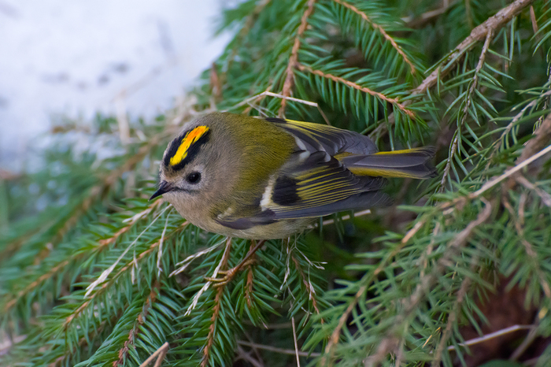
Compute the real length of the bird at (275, 174). Tell me briefly. Taking its longest dimension, the bird at (275, 174) measures about 83 mm.
Set the gripper width for the bird at (275, 174): how wide is it? Tell me briefly. The bird at (275, 174) measures 36 mm across.
Estimate depth: the bird at (275, 174). Tell me briefly. The bird at (275, 174) appears at a camera distance of 179 mm.
